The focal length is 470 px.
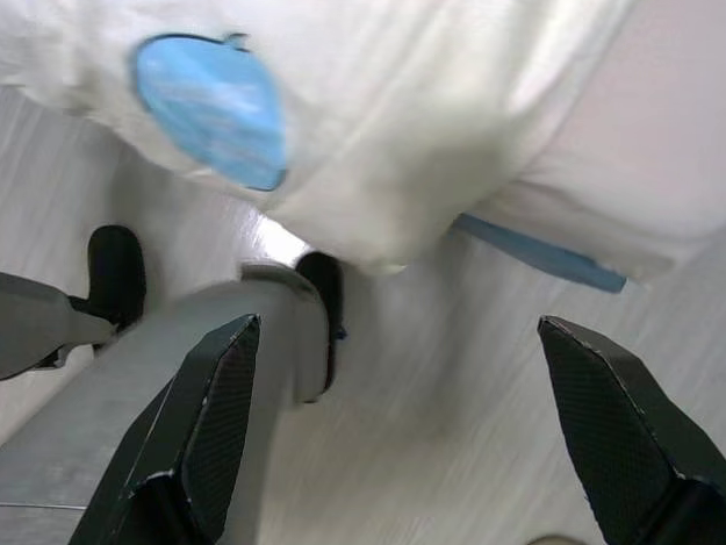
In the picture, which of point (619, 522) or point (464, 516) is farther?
point (464, 516)

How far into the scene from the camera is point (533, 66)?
21.8 cm

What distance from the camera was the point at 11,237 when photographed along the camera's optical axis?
0.63m

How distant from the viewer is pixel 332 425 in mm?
677

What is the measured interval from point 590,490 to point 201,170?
26.1 cm

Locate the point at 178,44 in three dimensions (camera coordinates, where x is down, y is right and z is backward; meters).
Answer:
(-0.106, -0.086, -0.219)

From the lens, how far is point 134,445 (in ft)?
0.24

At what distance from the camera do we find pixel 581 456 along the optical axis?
0.09 meters

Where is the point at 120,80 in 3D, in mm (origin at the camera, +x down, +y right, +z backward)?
(-96, -121, -234)

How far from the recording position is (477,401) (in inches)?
26.70

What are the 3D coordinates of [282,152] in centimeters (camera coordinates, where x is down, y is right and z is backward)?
(-6.4, -4.3, -25.0)

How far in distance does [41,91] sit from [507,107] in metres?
0.25

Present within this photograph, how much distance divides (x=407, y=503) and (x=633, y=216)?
564 mm

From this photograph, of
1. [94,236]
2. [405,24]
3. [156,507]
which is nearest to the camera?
[156,507]

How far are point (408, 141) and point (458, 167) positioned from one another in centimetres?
3.2

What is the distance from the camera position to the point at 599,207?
11.18 inches

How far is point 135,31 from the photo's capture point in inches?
8.60

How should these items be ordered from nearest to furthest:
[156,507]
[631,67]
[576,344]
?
[156,507]
[576,344]
[631,67]

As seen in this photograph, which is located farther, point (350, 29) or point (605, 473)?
point (350, 29)

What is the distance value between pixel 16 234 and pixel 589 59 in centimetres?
69.7

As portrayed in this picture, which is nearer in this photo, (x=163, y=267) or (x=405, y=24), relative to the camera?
(x=405, y=24)

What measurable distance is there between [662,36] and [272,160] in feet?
0.71

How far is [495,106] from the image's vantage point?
0.722ft
